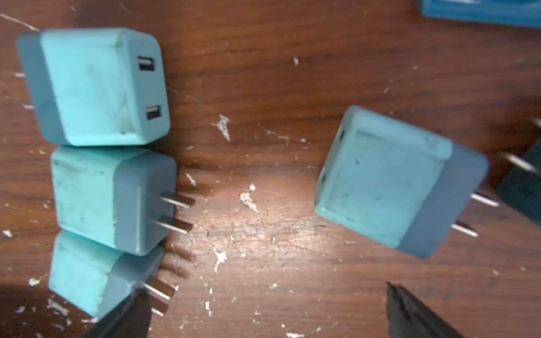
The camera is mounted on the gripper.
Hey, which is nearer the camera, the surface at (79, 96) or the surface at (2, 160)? The surface at (79, 96).
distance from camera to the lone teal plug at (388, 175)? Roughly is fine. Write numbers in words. Eighty-eight millimetres.
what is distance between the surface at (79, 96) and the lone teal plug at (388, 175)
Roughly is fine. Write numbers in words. One hundred sixteen millimetres.
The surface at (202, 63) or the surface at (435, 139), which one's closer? The surface at (435, 139).
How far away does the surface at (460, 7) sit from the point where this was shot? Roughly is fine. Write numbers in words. Eighty-six millimetres.
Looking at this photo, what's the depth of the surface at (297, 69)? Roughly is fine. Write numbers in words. One hundred four millimetres.
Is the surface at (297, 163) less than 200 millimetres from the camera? Yes.
